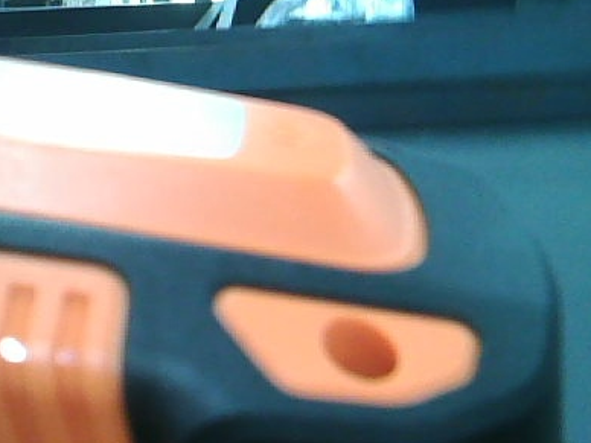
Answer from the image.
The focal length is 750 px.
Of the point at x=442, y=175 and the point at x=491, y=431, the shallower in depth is the point at x=491, y=431.
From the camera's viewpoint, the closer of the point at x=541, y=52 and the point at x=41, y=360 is the point at x=41, y=360.
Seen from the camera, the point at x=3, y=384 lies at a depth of 0.06 m.
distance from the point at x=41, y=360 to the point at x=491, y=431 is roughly 0.04 m
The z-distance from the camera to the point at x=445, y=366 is 0.06 m.
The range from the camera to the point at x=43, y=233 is 0.07 m.
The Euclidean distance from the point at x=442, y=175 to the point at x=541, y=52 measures 0.60 m.
